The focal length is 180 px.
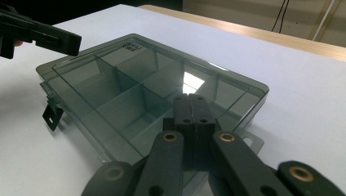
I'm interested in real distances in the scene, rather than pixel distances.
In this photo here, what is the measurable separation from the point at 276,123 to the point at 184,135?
14.5cm

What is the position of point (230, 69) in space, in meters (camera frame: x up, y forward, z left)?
(0.041, 0.256, -0.084)

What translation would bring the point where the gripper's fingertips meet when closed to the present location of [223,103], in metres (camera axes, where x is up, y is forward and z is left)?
(0.002, 0.043, -0.035)

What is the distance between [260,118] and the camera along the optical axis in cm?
18.6

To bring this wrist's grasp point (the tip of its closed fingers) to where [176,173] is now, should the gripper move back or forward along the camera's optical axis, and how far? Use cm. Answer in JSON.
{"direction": "back", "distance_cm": 6.2}

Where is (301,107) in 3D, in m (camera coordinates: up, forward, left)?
(-0.011, 0.194, -0.142)

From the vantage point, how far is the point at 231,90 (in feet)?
0.55

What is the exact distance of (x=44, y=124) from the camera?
196 millimetres

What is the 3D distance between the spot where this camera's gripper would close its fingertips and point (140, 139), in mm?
37

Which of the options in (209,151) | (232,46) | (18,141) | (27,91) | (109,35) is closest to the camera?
(209,151)

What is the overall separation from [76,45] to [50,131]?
97mm

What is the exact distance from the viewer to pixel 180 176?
0.164 feet

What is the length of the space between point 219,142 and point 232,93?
10.8 cm

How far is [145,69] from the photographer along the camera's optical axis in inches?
8.20

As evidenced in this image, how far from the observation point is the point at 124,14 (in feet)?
1.55

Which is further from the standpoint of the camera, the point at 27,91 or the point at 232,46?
the point at 232,46

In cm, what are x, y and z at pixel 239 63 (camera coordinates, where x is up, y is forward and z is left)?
(5.2, 26.6, -10.0)

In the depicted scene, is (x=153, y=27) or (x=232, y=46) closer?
(x=232, y=46)

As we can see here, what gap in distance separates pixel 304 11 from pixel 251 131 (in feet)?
4.43

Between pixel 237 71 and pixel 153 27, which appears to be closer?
pixel 237 71

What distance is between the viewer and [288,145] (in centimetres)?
16.0

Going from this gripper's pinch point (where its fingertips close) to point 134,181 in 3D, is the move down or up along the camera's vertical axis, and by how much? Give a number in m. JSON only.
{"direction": "down", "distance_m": 0.019}

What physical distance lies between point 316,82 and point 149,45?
220 mm

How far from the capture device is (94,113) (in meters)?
0.15

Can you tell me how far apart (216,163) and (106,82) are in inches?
6.35

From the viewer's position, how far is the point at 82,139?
0.18 metres

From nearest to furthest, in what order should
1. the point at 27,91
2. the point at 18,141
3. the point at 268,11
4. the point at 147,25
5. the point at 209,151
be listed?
1. the point at 209,151
2. the point at 18,141
3. the point at 27,91
4. the point at 147,25
5. the point at 268,11
